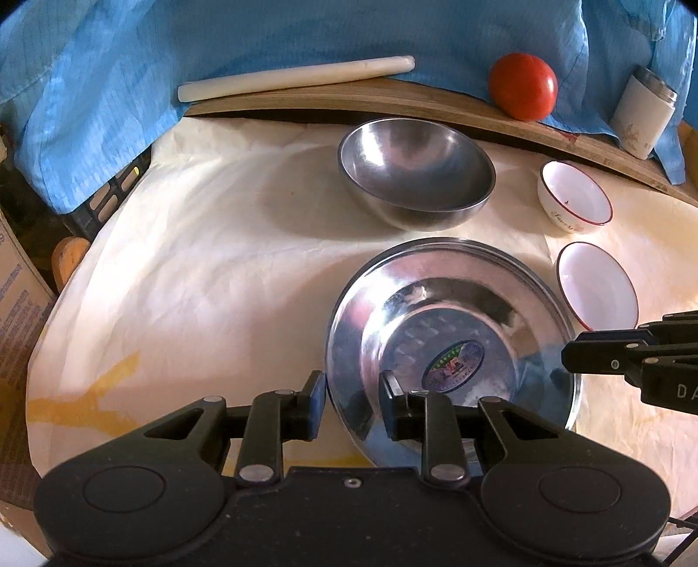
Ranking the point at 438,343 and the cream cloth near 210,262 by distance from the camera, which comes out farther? It's the cream cloth near 210,262.
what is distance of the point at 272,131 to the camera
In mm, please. The point at 272,131 sits about 313 millimetres away.
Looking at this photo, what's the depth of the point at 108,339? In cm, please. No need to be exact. Depth: 19 centimetres.
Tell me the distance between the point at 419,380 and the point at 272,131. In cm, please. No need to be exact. Best guess: 29 centimetres.
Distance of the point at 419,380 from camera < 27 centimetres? Yes
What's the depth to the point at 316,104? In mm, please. I'd say 263 millimetres.
